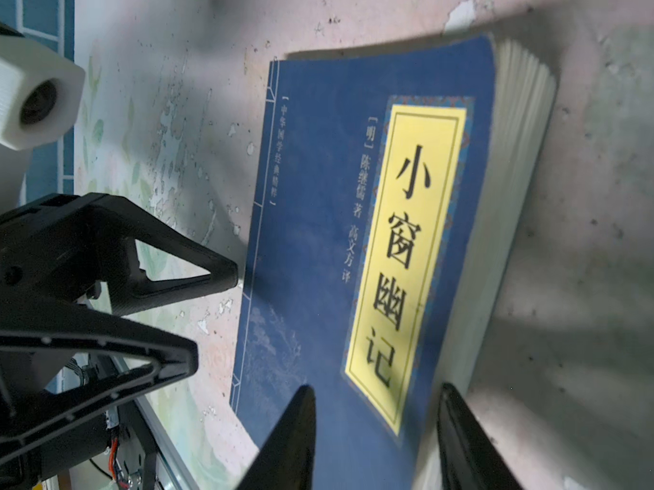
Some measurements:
**How far does the yellow title label extend at its longest? A rough figure will do.**
roughly 9 centimetres

**Tell me how far it is between the yellow title label at pixel [425, 132] and the blue cover at pixel [297, 301]. A rough figure will do.**
roughly 9 centimetres

